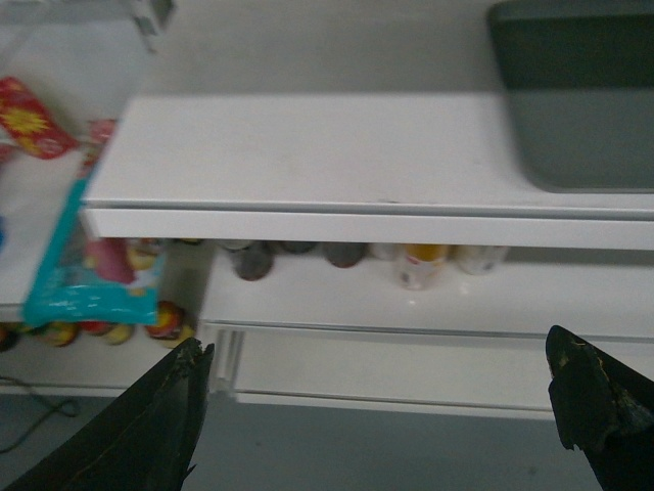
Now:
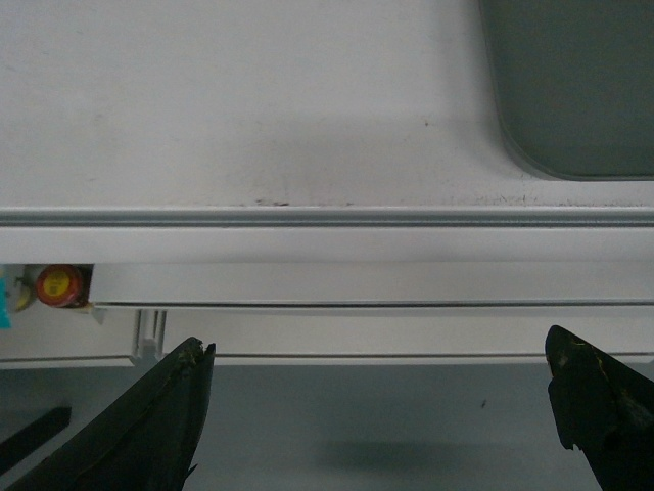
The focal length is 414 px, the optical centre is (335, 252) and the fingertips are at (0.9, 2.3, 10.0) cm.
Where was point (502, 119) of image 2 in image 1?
[521, 155]
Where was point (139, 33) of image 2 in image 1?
[308, 114]
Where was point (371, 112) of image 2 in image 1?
[443, 156]
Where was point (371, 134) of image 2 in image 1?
[444, 167]
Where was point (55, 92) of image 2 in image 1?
[262, 145]
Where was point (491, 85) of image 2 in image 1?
[515, 142]
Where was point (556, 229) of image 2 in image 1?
[559, 220]
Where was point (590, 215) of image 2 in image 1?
[580, 212]
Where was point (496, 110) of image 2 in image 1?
[518, 154]
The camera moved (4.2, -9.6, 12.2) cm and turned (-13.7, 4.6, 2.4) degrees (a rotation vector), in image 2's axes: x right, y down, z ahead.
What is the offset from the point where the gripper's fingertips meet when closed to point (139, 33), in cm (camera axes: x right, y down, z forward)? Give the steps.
Match in image 1: (308, 114)
Lens distortion: small
With the camera's turn undone = (308, 114) rotated by (13.7, -4.6, -2.4) degrees = (260, -8)
Shift in x = 260 - 139 = 121 px
Pixels from centre = 260 - 335 = -75 px
Depth = (focal length * move right - pixels from centre * move ahead) / shift = (414 * 4.2 - (-75) * 12.2) / 121 = (1738.8 - (-915)) / 121 = 2653.8 / 121 = 21.9 cm
Right of the camera ~ -10.5 cm
Down from the camera ~ -11.7 cm
Offset = (right, down, depth) - fingertips = (-10.5, -11.7, 21.9) - (0.9, 2.3, 10.0) = (-11.4, -14.0, 11.9) cm
Is that point where the fingertips would close? no
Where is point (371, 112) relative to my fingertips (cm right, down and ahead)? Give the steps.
Match in image 1: (443, 156)
Lens distortion: small
With the camera's turn undone = (443, 156) rotated by (13.7, -4.6, -2.4) degrees = (410, 42)
Shift in y = 42 - 112 = -70 px
Pixels from centre = 42 - 252 = -210 px
Depth = (focal length * move down - pixels from centre * move ahead) / shift = (414 * (-9.6) - (-210) * 12.2) / (-70) = (-3974.4 - (-2562)) / (-70) = -1412.4 / (-70) = 20.2 cm
Right of the camera = (x - centre x) * depth / focal length = (371 - 335) * 20.2 / 414 = 1.8 cm
Down from the camera = (y - centre y) * depth / focal length = (112 - 252) * 20.2 / 414 = -6.8 cm
Offset = (right, down, depth) - fingertips = (1.8, -6.8, 20.2) - (0.9, 2.3, 10.0) = (0.9, -9.1, 10.2) cm
Is that point where the fingertips would close? no
